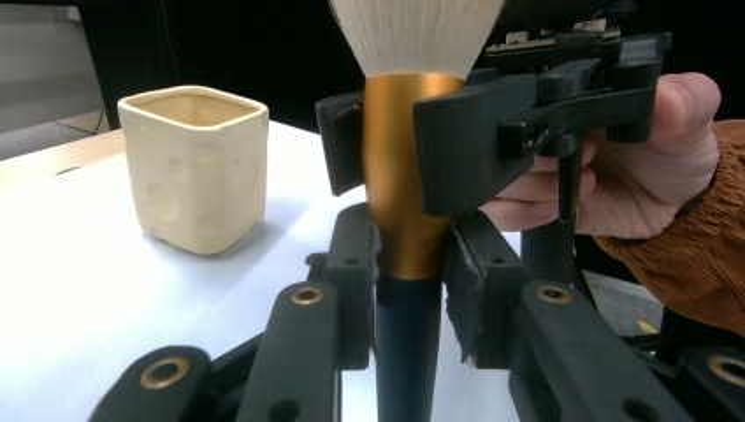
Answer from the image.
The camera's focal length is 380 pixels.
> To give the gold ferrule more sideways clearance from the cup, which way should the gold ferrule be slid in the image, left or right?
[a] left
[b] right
[b]
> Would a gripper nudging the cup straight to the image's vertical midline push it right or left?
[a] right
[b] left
[a]
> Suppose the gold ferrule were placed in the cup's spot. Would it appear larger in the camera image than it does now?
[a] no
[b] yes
[a]
